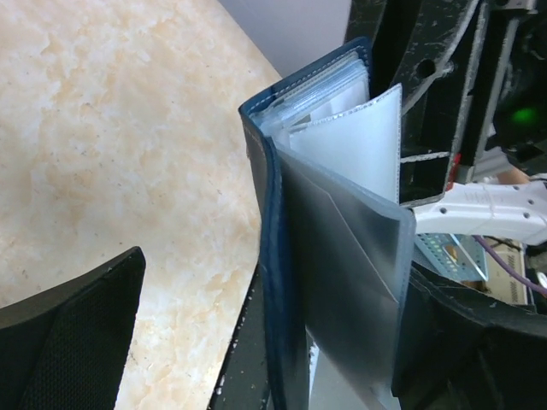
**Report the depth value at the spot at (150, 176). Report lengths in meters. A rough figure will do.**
0.37 meters

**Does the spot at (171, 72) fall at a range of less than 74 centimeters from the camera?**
Yes

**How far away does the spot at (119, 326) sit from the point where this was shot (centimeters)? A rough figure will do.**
11 centimeters

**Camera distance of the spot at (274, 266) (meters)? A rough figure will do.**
0.10 meters

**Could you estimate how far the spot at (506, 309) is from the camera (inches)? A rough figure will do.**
3 inches

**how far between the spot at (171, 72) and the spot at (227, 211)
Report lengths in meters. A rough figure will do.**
0.18 meters

